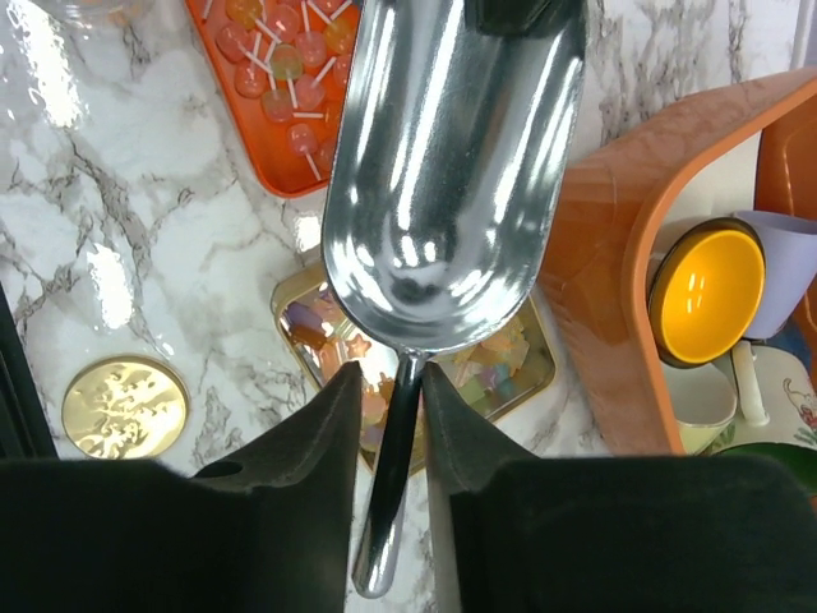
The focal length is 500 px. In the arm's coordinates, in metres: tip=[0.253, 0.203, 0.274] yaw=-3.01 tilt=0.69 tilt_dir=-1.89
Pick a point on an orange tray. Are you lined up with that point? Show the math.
Orange tray: pixel (285, 173)
Going straight down, the gripper lands at: (391, 375)
Error right in the picture ≈ 0.000 m
Error up in the picture ≈ 0.061 m
Picture right, in the arm's axes = (cos(yaw), sin(yaw)) = (cos(-3.01), sin(-3.01)) = (-0.991, -0.131)
Picture up, in the arm's axes = (-sin(yaw), cos(yaw)) = (0.131, -0.991)
Move = error right × picture right + error up × picture up = 0.000 × (-0.991, -0.131) + 0.061 × (0.131, -0.991) = (0.008, -0.060) m
Goal = tip + move = (0.253, 0.203) + (0.008, -0.060) = (0.261, 0.143) m
Distance to move = √(0.008² + (-0.060)²) = 0.061 m
Lined up (within 0.02 m)? 0.061 ≥ 0.02, so no
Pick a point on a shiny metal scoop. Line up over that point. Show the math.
Shiny metal scoop: pixel (464, 92)
Going straight down, the gripper lands at: (391, 375)
Error right in the picture ≈ 0.020 m
Error up in the picture ≈ 0.078 m
Picture right, in the arm's axes = (cos(yaw), sin(yaw)) = (cos(-3.01), sin(-3.01)) = (-0.991, -0.131)
Picture up, in the arm's axes = (-sin(yaw), cos(yaw)) = (0.131, -0.991)
Move = error right × picture right + error up × picture up = 0.020 × (-0.991, -0.131) + 0.078 × (0.131, -0.991) = (-0.010, -0.080) m
Goal = tip + move = (0.253, 0.203) + (-0.010, -0.080) = (0.243, 0.123) m
Distance to move = √((-0.010)² + (-0.080)²) = 0.081 m
Already lined up (within 0.02 m)? 0.081 ≥ 0.02, so no
